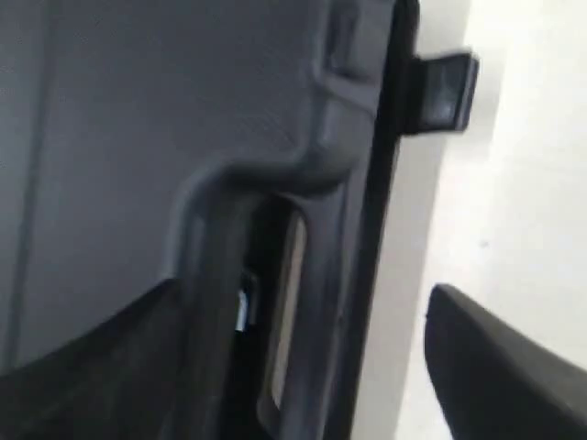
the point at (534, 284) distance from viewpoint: 7.3 inches.
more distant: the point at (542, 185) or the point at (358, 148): The point at (542, 185).
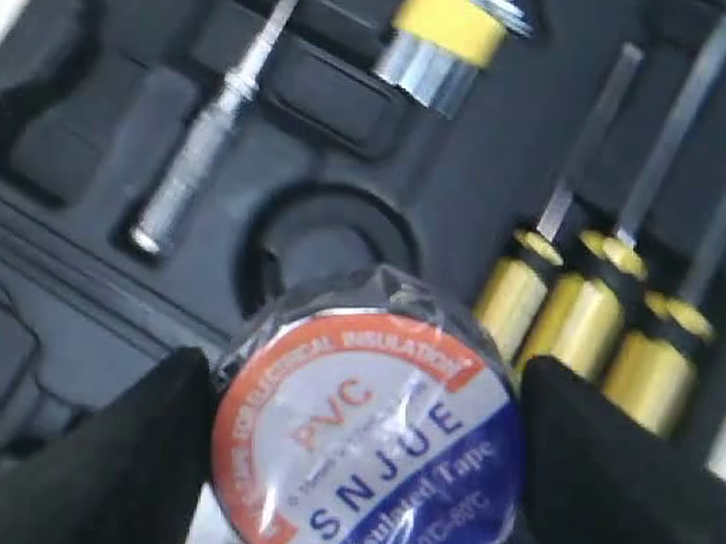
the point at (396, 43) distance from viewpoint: 9.7 inches.
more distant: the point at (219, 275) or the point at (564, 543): The point at (219, 275).
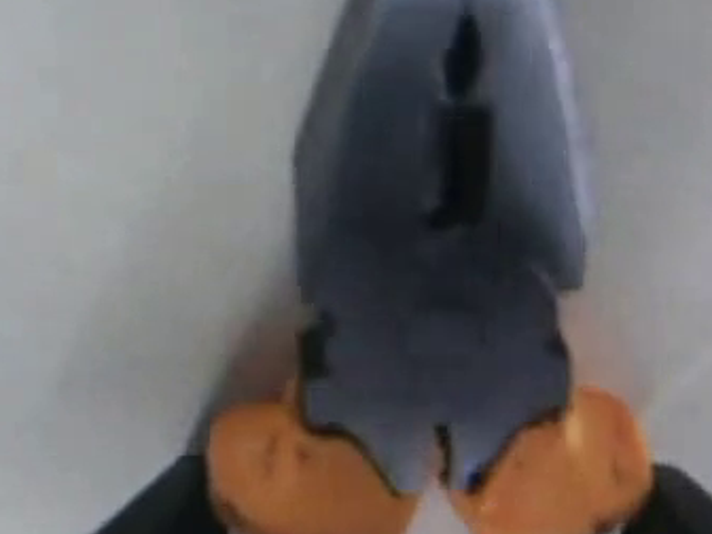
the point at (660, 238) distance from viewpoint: 4.1 inches.
